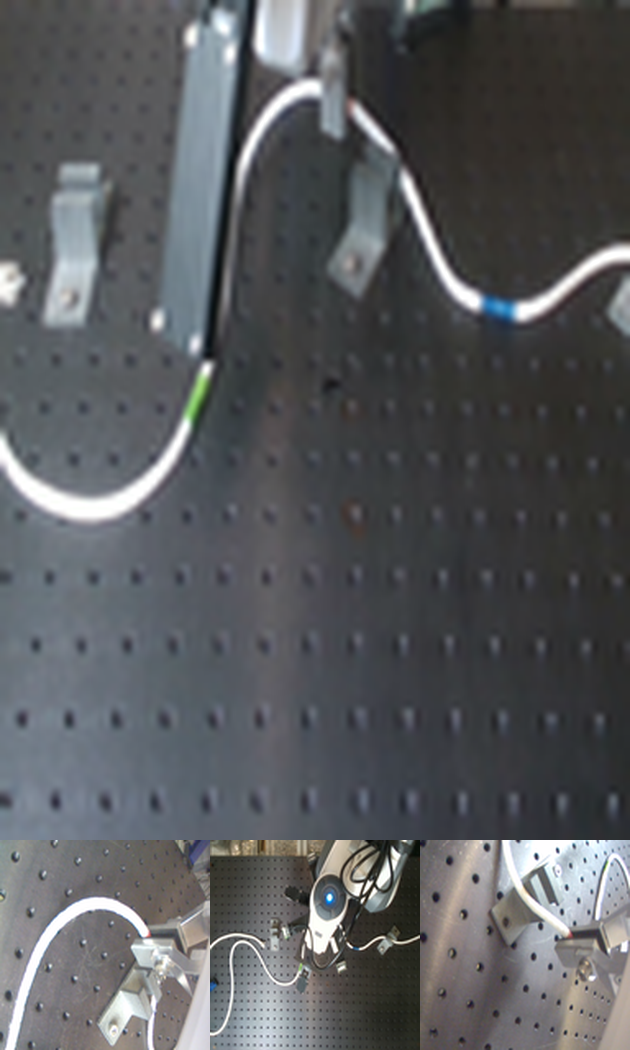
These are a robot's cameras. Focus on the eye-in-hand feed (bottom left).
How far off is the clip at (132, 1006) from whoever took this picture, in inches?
6.9 in from the camera.
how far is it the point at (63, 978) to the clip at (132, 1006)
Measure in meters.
About 0.077 m, straight-line.
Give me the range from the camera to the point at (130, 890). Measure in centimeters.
Its depth is about 18.7 cm.
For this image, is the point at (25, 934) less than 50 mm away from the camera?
no
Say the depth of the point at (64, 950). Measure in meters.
About 0.141 m from the camera.
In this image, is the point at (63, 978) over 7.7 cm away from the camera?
yes
